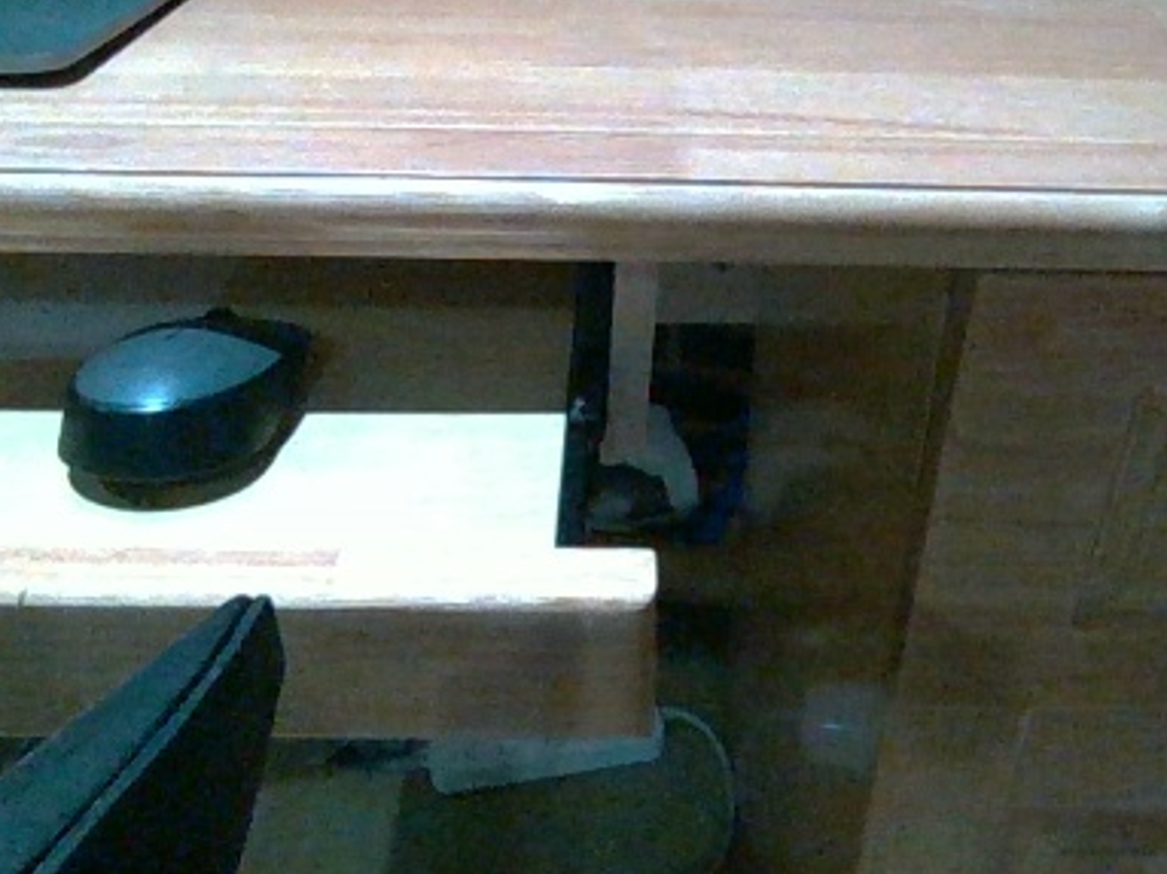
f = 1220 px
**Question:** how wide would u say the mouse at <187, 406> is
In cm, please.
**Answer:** Edge to edge, the mouse at <187, 406> spans 6.6 cm.

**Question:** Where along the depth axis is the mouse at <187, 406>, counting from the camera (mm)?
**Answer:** From where the picture was taken, the mouse at <187, 406> is about 335 mm away.

